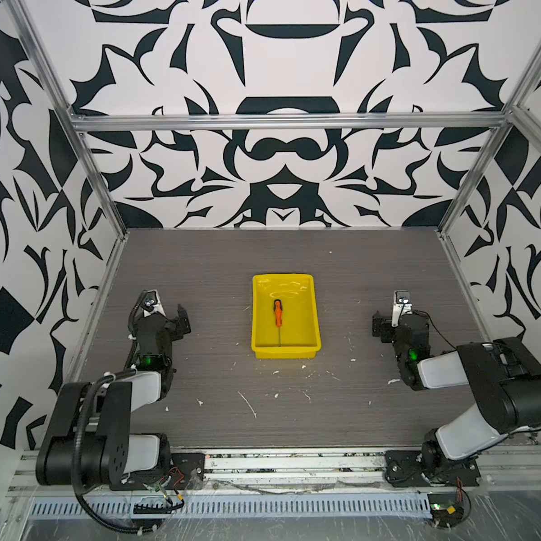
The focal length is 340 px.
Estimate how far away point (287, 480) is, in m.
0.743
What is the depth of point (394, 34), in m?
0.805
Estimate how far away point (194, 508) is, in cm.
71.4
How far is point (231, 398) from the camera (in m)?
0.860
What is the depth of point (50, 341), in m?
0.899
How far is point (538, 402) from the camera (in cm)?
45.9
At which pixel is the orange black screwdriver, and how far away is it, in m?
(277, 305), 1.005 m
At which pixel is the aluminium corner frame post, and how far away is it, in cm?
(44, 61), 82.4 cm
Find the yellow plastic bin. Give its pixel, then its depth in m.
(299, 339), 0.967 m
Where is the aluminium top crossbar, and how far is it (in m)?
(160, 122), 0.956 m
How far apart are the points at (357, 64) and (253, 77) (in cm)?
26.4
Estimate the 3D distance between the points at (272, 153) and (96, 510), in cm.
99.8
